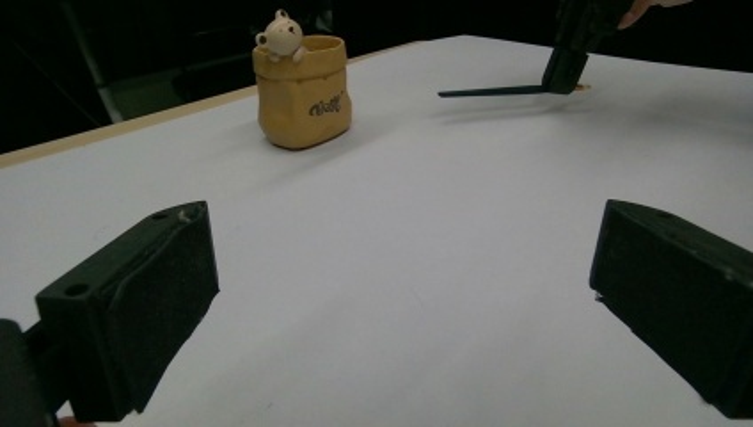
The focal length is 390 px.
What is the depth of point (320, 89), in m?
0.316
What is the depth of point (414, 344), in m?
0.172
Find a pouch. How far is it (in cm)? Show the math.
Location: (302, 89)
Edge pixels: (256, 82), (344, 74)
Size in the image = √((344 - 256)² + (82 - 74)²) = 88 px
True size ≈ 7.3 cm
Distance from the camera = focal length · true size / size in the image = 390 · 7.3 / 88 = 32.4 cm
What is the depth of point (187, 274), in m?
0.080
